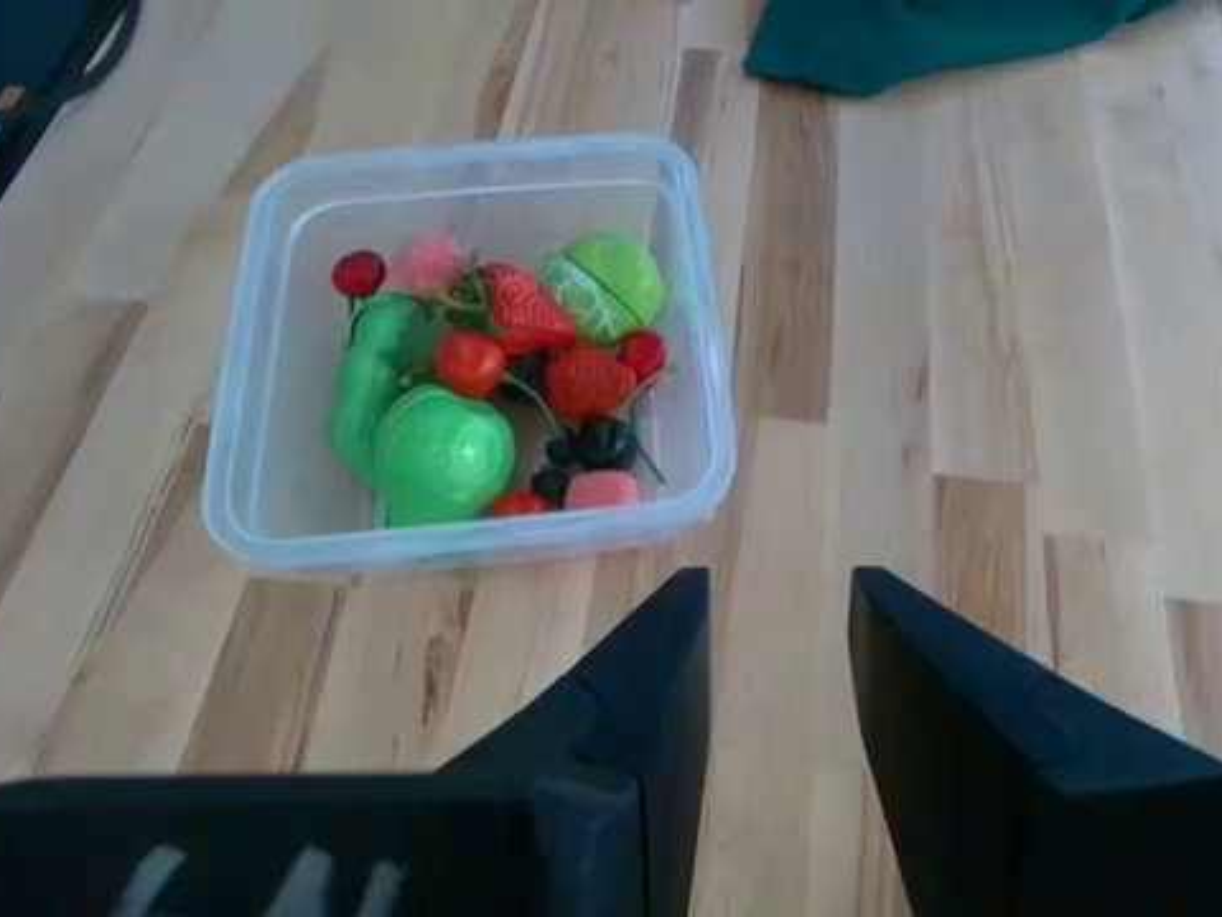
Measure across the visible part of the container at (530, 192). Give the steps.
Actual size: about 18.1 cm
Edge pixels: (219, 370), (722, 339)
Apparent size = sqrt((722 - 219)^2 + (370 - 339)^2) = 504 px
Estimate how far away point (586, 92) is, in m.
0.453
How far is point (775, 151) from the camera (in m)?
0.434
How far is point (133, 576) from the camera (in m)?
0.322
